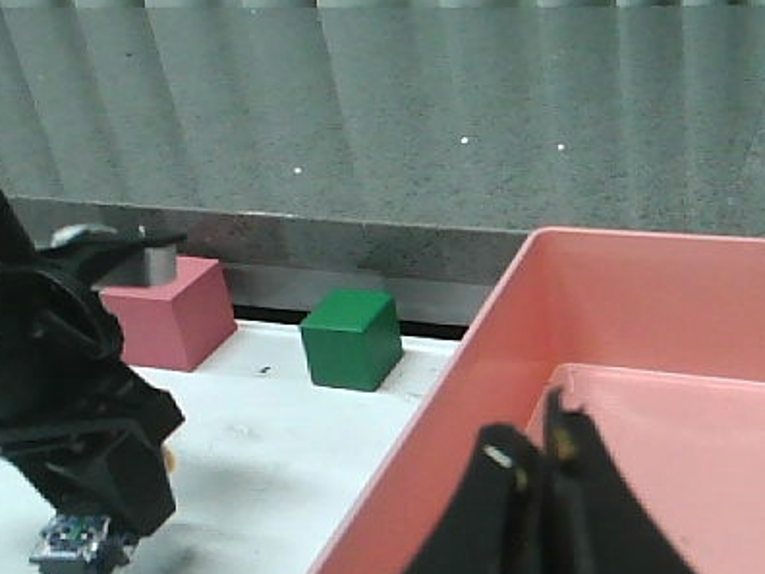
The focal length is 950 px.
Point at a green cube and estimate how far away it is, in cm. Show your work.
Position in the image: (354, 346)
Opposite edges: (342, 288), (359, 389)
Apparent span = √((359 − 342)² + (389 − 288)²) = 102 px
Real span ≈ 7.2 cm
Depth = focal length × real span ÷ apparent span = 950 × 7.2 ÷ 102 = 67.1 cm
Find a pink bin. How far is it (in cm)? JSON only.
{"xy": [762, 379], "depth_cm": 60.5}
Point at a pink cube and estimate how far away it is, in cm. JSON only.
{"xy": [176, 321], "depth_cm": 66.7}
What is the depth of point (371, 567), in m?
0.40
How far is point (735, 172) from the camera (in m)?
0.69
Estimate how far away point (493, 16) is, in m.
1.19
